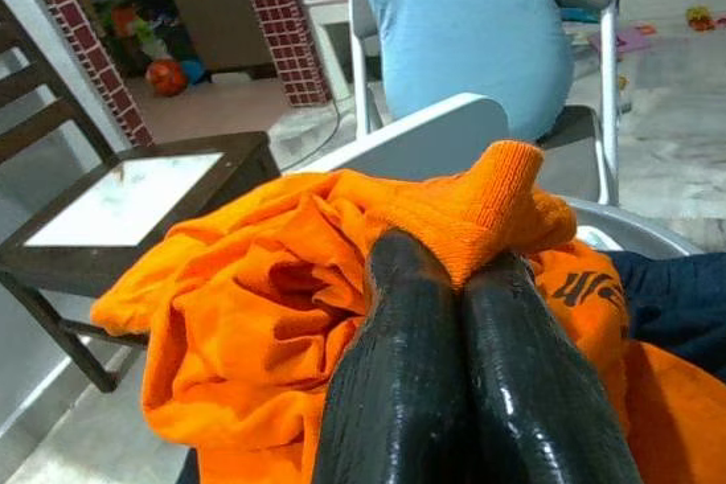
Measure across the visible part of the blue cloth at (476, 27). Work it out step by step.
Real span: about 27.5 cm
Opposite edges: (380, 27), (561, 27)
Span in pixels = 561 - 380 = 181 px
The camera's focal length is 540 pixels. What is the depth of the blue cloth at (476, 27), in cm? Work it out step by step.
Depth = focal length * real span / span in pixels = 540 * 27.5 / 181 = 82.0 cm
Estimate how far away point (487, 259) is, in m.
0.08
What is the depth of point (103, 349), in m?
1.20
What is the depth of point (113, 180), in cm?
100.9
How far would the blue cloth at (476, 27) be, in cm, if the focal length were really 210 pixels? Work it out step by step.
Depth = focal length * real span / span in pixels = 210 * 27.5 / 181 = 31.9 cm
